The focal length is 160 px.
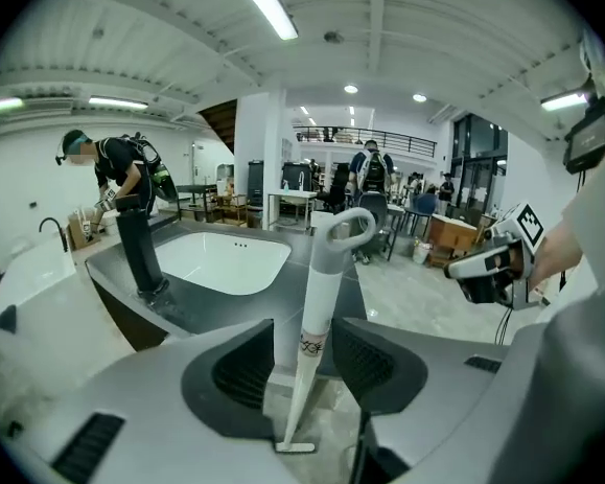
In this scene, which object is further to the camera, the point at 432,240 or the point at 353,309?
the point at 432,240

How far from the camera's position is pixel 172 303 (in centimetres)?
21.6

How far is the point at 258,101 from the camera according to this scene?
246.8cm

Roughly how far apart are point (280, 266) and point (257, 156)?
127.27 inches

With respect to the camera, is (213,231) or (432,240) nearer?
(213,231)

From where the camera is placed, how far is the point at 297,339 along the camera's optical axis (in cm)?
19.7

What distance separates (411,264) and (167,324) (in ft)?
9.05

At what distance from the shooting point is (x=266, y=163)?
7.964 ft

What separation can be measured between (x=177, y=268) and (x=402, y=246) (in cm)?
338.7

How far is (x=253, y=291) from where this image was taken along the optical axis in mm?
284

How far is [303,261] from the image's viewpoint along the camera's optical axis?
0.41 meters

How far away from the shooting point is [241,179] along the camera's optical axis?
2950 mm

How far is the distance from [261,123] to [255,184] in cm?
126.5

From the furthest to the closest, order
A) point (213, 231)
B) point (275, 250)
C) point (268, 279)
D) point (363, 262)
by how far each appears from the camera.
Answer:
1. point (363, 262)
2. point (213, 231)
3. point (275, 250)
4. point (268, 279)

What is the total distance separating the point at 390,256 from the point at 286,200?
1.83 meters

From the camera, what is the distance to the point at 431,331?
103.4 centimetres

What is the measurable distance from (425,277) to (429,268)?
40.0 centimetres

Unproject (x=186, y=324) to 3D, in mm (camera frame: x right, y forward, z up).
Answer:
(-173, 187, -123)

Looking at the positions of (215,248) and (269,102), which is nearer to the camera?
(215,248)

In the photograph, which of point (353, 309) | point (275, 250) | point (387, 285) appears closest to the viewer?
point (353, 309)

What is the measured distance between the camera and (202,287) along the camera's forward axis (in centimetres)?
26.9

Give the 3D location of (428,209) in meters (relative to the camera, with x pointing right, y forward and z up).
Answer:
(2.412, 2.515, 0.627)

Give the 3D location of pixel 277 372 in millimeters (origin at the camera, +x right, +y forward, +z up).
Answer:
(-31, 161, -163)
